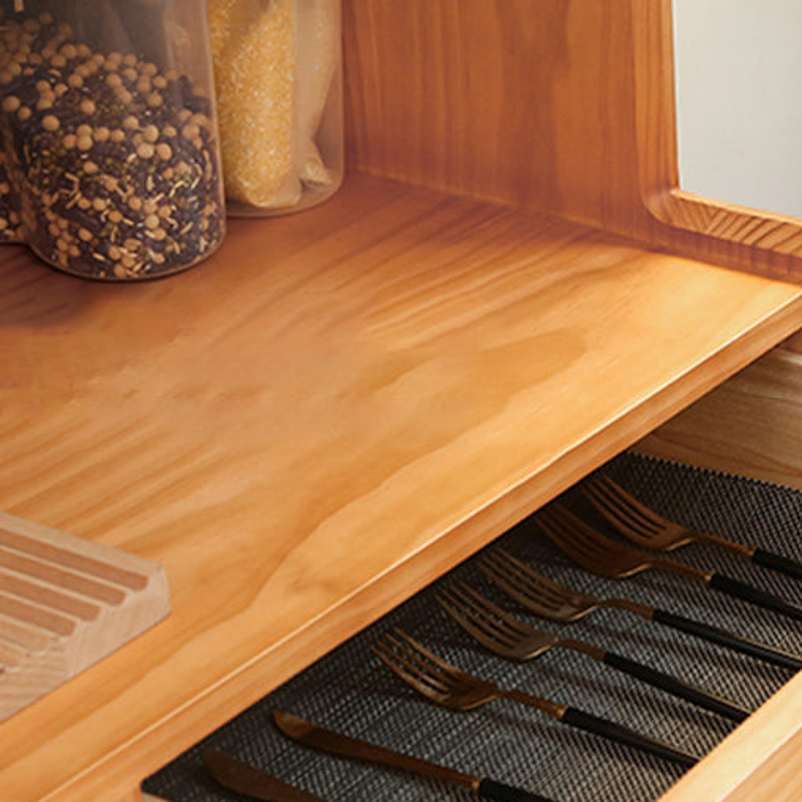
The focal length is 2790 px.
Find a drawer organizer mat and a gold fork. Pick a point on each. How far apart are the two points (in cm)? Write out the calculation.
Drawer organizer mat: at (550, 676), depth ≈ 143.5 cm
Gold fork: at (482, 690), depth ≈ 139.9 cm
Difference in the image plane ≈ 3.4 cm
Depth difference = 143.5 - 139.9 = 3.6 cm
Total distance = √(difference in the image plane² + depth difference²) = √(3.4² + 3.6²) = 5.0 cm
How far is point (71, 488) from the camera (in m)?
1.254
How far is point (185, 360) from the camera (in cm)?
137.3
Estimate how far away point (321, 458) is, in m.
1.288
